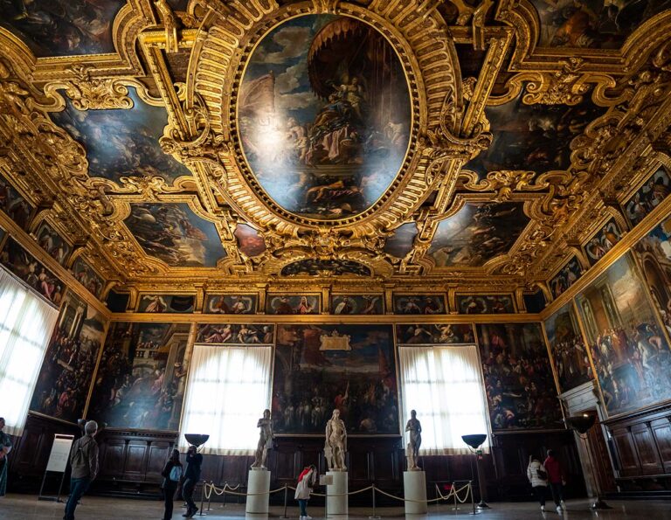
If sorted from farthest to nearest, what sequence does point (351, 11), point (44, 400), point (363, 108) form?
point (44, 400)
point (363, 108)
point (351, 11)

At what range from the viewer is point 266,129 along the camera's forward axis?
10.1 meters

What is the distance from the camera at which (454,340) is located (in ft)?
52.2

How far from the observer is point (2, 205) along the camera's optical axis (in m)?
10.7

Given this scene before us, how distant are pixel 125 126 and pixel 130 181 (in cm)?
208

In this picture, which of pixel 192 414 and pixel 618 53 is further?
pixel 192 414

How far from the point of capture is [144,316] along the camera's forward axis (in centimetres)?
1627

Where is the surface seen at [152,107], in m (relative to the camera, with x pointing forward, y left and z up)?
(9.59, 4.11, 3.42)

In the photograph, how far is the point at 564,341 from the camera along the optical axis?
14648 mm

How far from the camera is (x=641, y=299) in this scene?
428 inches

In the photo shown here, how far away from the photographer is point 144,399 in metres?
14.8

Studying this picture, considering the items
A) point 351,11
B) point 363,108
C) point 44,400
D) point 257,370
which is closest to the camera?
point 351,11

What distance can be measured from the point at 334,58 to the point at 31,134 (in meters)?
7.51

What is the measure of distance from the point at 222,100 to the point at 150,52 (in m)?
1.59

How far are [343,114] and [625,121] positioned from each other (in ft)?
21.4

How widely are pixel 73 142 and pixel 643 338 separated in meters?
15.1

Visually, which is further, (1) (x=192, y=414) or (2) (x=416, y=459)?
(1) (x=192, y=414)

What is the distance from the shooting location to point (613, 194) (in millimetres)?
11617

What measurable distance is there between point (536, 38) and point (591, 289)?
829 cm

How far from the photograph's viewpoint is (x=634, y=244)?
11.2 metres

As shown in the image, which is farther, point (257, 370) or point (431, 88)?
point (257, 370)

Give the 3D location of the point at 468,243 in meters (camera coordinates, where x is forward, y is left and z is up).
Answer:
(14.59, -4.56, 0.57)

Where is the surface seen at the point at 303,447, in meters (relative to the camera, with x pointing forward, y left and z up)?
(14.09, 1.05, -6.21)
